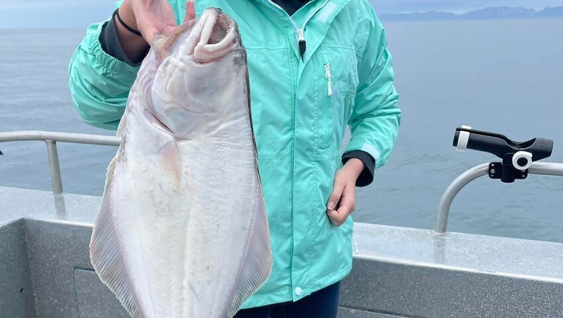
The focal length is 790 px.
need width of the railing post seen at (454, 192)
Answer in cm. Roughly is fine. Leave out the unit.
3
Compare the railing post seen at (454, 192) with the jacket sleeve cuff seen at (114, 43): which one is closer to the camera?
jacket sleeve cuff
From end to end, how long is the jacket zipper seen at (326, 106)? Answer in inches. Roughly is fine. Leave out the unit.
6
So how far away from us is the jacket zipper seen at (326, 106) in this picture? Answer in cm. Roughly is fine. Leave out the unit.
154
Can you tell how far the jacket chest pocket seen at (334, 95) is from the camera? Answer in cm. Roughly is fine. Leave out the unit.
155
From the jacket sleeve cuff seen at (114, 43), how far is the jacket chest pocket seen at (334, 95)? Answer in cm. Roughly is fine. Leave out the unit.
44
